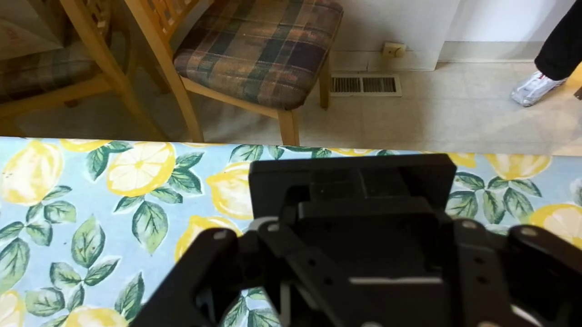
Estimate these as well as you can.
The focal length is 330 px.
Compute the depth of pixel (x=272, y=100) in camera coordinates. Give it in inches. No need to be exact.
Around 34 inches.
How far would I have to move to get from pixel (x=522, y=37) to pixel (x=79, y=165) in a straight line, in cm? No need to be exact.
Somewhere around 171 centimetres.
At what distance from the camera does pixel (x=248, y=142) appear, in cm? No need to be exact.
137 centimetres, roughly.
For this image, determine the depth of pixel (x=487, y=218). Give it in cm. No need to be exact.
Looks like 33 centimetres.
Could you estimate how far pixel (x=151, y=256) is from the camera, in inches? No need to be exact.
About 13 inches from the camera.
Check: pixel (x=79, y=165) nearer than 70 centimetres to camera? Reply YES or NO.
YES
